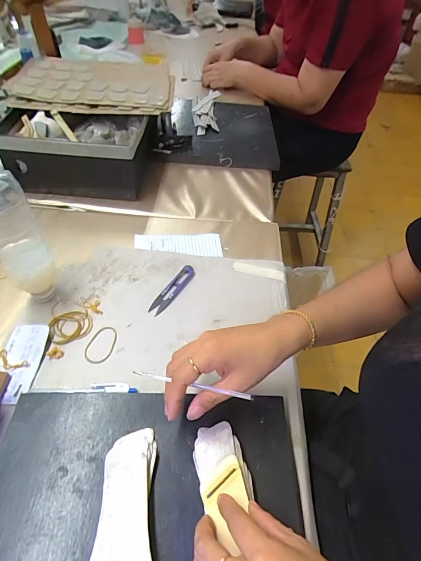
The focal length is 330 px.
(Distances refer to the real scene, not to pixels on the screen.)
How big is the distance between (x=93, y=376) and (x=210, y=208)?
38.4cm

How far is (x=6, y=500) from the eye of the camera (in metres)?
0.313

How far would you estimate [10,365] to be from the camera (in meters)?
0.418

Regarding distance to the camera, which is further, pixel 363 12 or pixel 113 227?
pixel 363 12

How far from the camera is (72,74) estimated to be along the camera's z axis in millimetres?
710

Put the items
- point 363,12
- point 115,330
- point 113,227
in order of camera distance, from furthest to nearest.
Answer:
point 363,12 → point 113,227 → point 115,330

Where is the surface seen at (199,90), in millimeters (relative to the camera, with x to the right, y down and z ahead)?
(-36, -633, 1096)

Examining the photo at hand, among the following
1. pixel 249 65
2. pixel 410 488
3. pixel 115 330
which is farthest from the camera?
pixel 249 65

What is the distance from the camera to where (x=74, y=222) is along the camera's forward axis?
60.6cm

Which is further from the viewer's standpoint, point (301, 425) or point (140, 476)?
point (301, 425)

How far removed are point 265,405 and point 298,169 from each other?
908 millimetres

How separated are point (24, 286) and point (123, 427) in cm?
22.7

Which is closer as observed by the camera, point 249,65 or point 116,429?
point 116,429

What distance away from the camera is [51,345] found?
44.1 centimetres

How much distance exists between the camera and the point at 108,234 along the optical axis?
0.589 metres

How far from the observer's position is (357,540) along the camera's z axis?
30.9 cm

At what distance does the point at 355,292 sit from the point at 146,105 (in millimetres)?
546

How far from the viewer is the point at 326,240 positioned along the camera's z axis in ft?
4.683

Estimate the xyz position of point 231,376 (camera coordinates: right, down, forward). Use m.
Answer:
(0.020, 0.091, 0.314)

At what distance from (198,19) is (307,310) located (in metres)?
1.577

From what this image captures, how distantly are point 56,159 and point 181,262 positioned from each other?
300 mm

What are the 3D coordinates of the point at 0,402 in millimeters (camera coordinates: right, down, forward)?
(-248, 145, 389)

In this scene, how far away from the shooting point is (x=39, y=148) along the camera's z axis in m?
0.576
